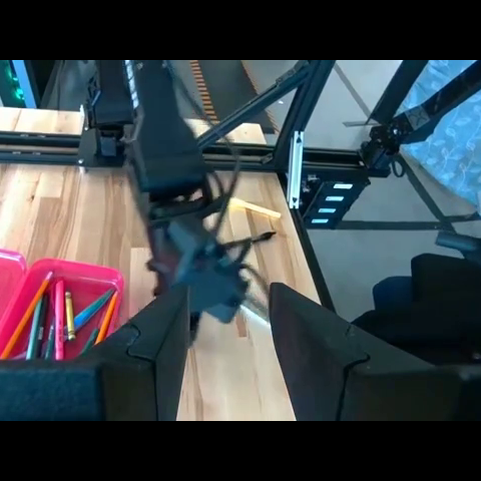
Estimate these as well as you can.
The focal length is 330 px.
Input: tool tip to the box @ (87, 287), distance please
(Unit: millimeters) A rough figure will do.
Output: 437 millimetres
